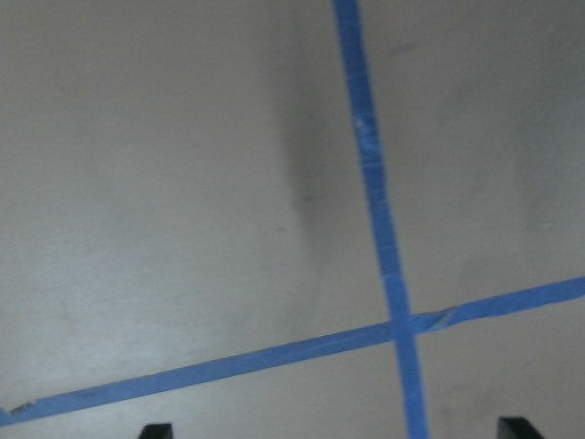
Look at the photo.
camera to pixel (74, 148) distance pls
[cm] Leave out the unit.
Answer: 22.6
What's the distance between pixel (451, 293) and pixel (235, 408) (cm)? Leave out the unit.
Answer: 11.6
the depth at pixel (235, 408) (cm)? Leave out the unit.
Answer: 25.3
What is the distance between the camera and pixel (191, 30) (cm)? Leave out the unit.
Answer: 21.8
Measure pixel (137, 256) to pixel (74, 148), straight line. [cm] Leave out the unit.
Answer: 5.3
